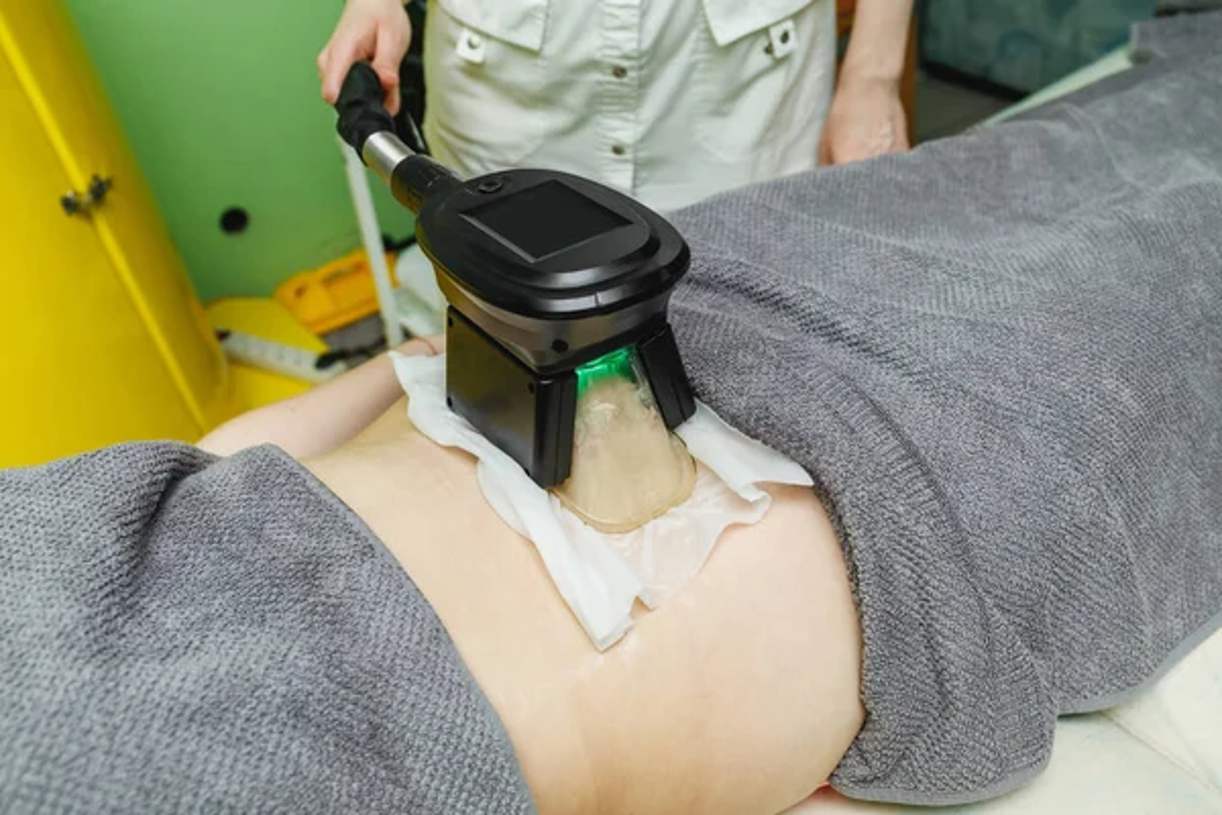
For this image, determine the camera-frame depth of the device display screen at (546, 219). 83.2cm.
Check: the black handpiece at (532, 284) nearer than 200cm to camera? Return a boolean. True
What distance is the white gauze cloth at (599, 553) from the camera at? 88.2cm.
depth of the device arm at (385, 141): 97.0cm.
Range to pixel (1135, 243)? 108.4cm.
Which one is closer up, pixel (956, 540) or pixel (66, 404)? Pixel (956, 540).
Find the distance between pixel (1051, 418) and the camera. 95.8cm.
